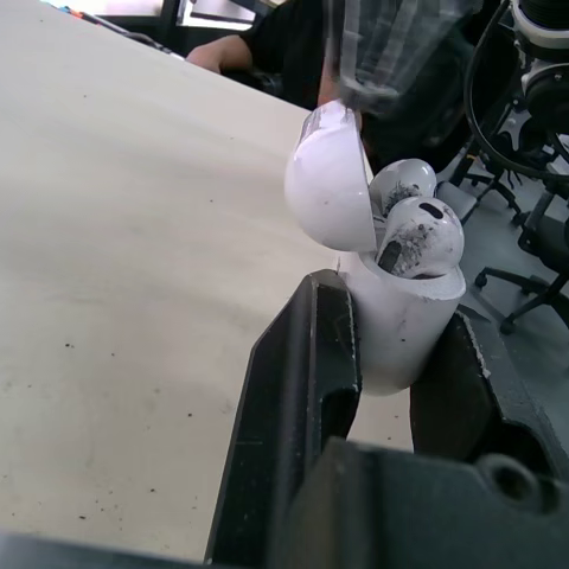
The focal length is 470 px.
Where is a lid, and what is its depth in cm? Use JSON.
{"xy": [325, 177], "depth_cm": 7.1}
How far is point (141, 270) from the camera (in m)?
0.233
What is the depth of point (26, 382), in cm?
16.5
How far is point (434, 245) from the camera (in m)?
0.074
